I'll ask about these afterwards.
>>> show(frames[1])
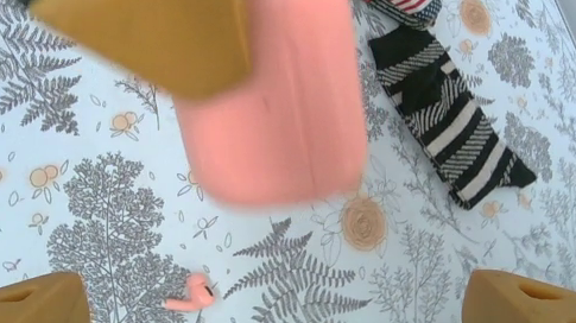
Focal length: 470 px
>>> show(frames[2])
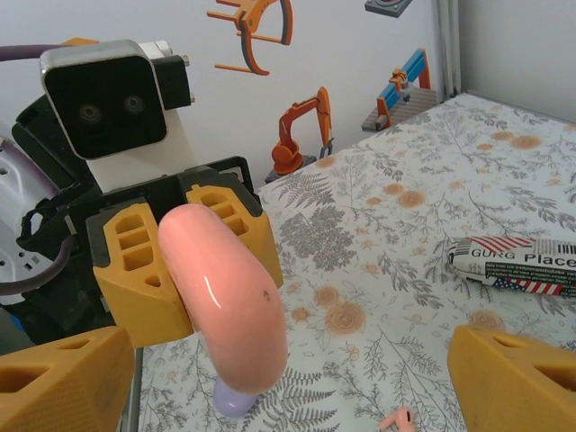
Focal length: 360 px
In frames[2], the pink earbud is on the right.
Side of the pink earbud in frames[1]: left.
